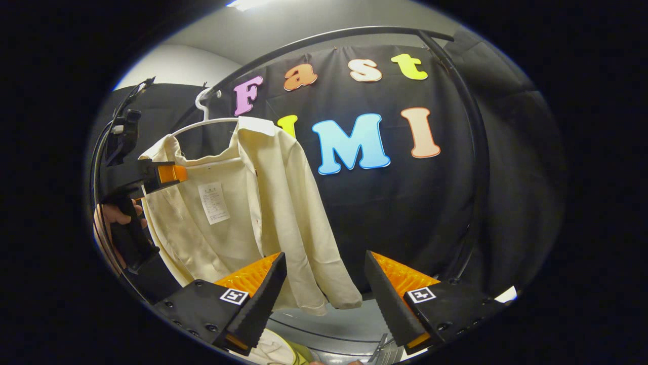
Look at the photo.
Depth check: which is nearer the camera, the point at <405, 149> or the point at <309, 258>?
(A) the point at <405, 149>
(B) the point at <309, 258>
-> (B)
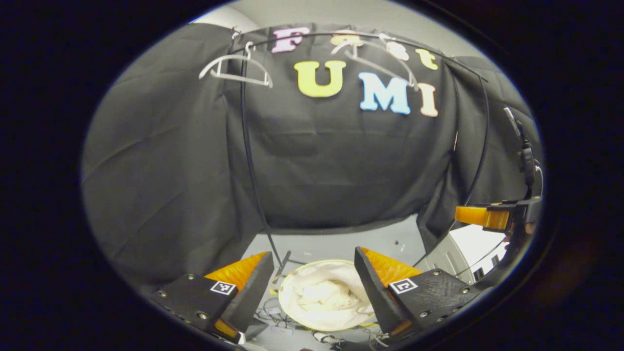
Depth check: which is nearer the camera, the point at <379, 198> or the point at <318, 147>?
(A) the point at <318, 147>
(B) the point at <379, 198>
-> (A)
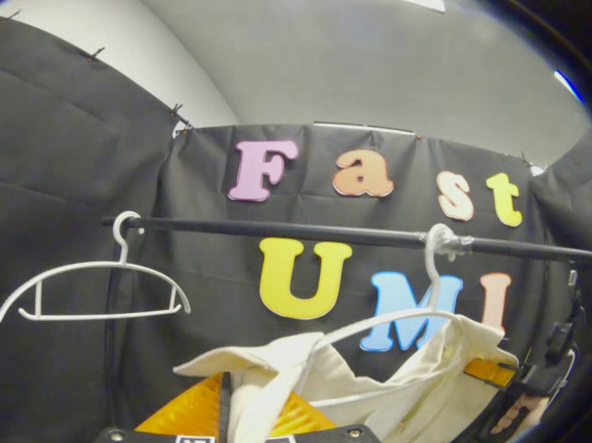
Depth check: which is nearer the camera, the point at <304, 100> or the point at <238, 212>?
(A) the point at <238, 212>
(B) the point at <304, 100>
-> (A)
